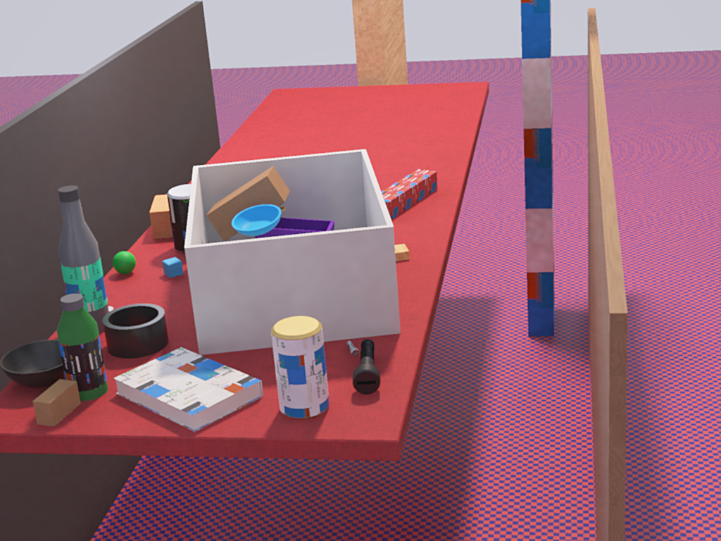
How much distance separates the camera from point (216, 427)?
1.571m

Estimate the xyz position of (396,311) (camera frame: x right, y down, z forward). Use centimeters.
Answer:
(5.3, 6.0, 178.2)

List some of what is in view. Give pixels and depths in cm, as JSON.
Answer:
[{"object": "bottle", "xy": [81, 349], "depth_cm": 164.0}, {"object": "box", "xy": [56, 402], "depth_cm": 160.7}]

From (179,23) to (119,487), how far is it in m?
1.182

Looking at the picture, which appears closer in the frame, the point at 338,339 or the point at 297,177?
the point at 338,339

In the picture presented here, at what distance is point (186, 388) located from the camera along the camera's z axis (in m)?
1.628

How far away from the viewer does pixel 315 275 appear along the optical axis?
68.81 inches

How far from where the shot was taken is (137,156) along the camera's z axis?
2751mm

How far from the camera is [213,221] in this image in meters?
1.973

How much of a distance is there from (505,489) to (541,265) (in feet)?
2.510

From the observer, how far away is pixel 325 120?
2954mm

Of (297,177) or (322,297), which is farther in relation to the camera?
(297,177)

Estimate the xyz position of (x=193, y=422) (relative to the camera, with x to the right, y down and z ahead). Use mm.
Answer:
(-217, 197, 1564)

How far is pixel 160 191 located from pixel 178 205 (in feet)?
2.585

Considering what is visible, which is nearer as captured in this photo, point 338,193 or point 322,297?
point 322,297

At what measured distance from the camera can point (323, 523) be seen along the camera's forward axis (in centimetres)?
246.3

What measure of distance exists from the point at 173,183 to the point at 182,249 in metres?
0.864

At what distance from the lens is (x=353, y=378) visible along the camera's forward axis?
161.6 cm
